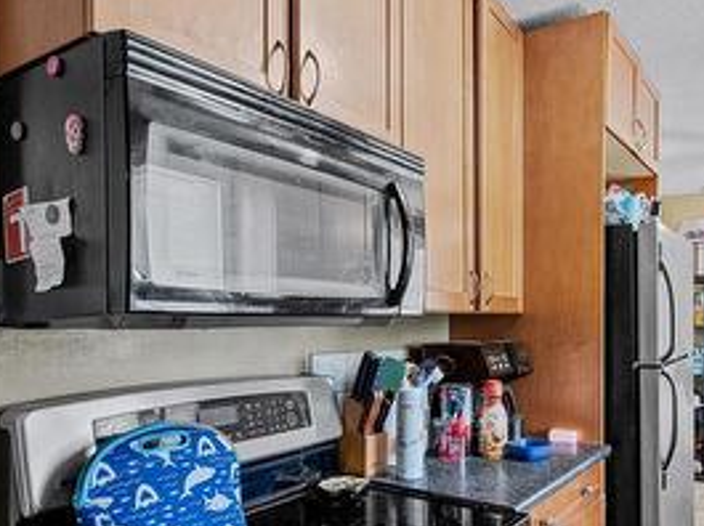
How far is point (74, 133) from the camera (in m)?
0.843
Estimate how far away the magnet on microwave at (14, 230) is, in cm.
96.4
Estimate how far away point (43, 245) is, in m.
0.893
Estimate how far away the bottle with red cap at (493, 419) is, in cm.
174.4
